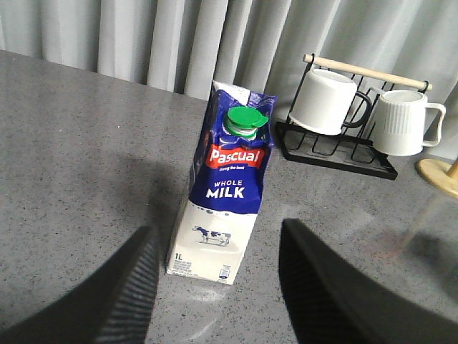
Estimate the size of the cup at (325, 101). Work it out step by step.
Physical size ≈ 12.8 cm
Edges: (299, 91), (367, 119)
Apparent size = √((367 - 299)² + (119 - 91)²) = 74 px
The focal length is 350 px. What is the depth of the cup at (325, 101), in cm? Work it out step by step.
Distance from the camera = focal length × physical size / apparent size = 350 × 12.8 / 74 = 60.5 cm
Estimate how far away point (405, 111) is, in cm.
60.4
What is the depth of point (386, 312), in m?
0.07
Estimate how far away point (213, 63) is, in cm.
75.8
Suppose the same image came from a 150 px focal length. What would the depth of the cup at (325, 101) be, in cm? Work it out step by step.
Distance from the camera = focal length × physical size / apparent size = 150 × 12.8 / 74 = 25.9 cm
